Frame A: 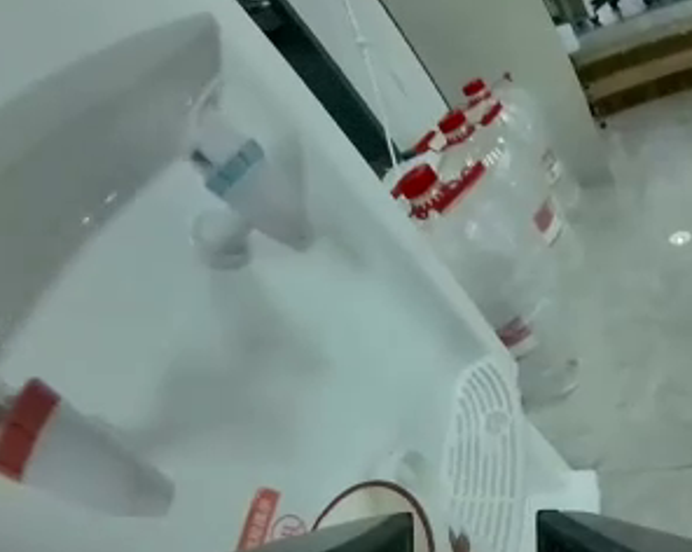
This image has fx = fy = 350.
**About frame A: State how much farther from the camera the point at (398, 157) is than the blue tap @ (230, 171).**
52.0 inches

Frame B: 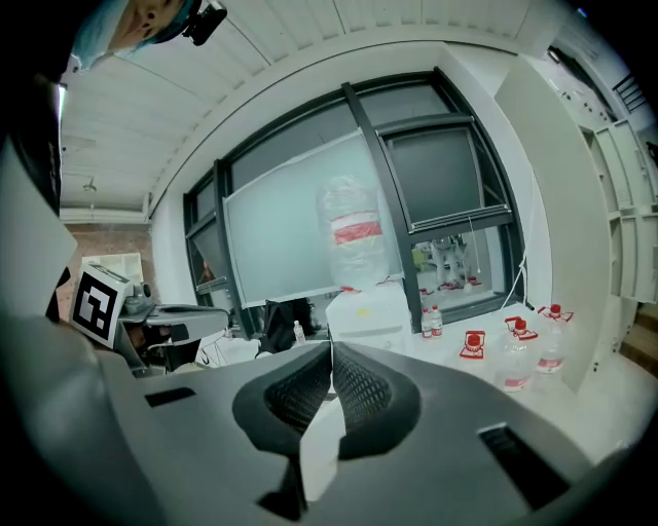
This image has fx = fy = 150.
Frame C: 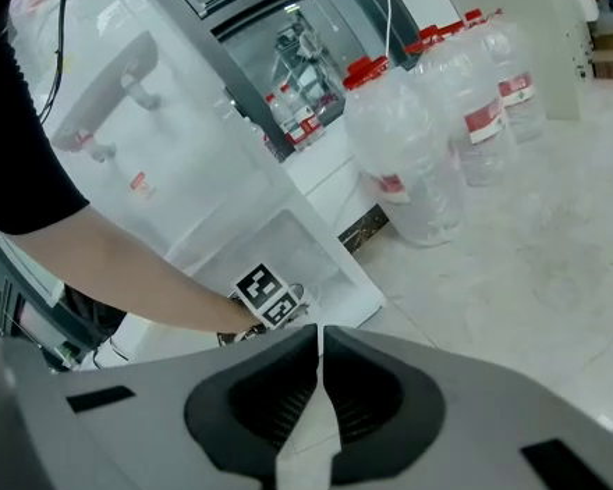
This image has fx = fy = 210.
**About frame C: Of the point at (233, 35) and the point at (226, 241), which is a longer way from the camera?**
The point at (233, 35)

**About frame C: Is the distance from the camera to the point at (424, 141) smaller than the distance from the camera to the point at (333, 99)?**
Yes

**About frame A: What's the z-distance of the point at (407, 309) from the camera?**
10.3 inches

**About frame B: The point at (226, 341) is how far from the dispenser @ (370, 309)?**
80.1 inches

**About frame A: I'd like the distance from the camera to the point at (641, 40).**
58.1 inches

